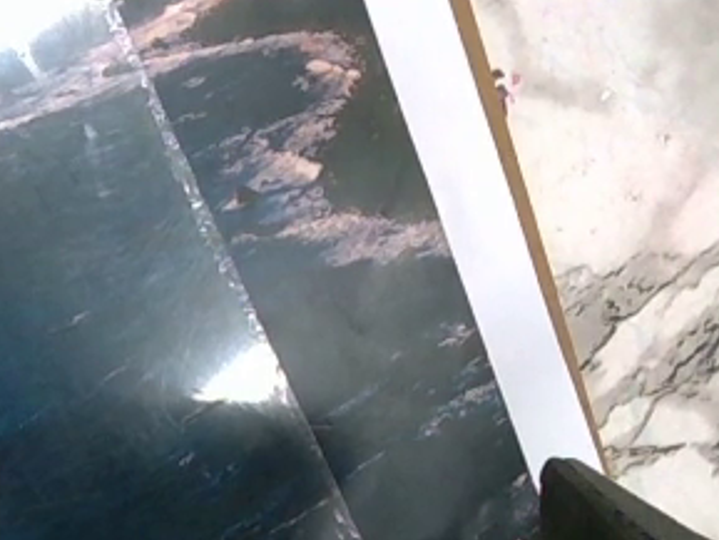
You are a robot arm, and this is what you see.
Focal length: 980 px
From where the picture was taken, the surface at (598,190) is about 8 inches away.
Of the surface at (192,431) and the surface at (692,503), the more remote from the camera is the surface at (692,503).
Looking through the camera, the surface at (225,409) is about 7 inches away.
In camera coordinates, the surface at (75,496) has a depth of 6 inches.
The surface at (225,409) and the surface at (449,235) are 2 inches apart.
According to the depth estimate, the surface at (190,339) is 7 inches from the camera.
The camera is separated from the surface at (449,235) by 8 inches.
